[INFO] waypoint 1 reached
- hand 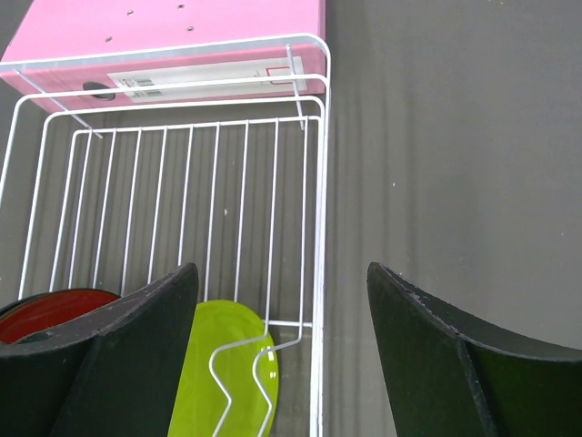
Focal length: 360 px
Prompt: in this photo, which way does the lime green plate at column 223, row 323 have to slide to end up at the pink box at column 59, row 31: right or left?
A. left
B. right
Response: A. left

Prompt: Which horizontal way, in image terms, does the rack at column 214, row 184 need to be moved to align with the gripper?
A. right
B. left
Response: A. right

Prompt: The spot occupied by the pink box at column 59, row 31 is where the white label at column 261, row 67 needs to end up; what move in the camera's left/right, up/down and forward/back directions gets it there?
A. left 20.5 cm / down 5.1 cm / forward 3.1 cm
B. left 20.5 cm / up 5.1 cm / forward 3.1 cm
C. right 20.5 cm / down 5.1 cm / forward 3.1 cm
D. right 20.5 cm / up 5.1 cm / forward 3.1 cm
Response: B. left 20.5 cm / up 5.1 cm / forward 3.1 cm

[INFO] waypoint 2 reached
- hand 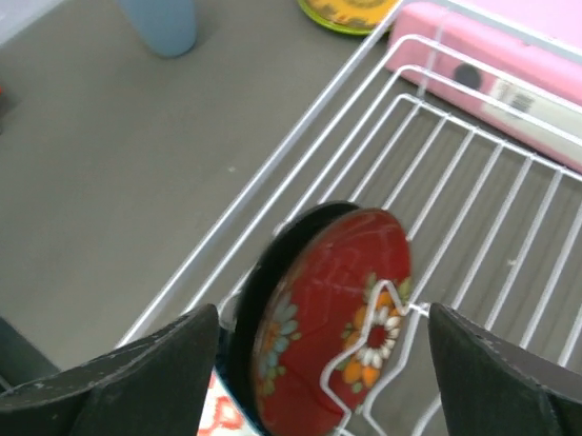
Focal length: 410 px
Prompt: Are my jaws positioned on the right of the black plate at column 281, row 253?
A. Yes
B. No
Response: A. Yes

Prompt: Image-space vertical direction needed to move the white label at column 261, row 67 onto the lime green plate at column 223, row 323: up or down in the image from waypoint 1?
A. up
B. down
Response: B. down

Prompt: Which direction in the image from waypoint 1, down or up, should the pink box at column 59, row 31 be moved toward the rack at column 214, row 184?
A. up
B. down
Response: B. down

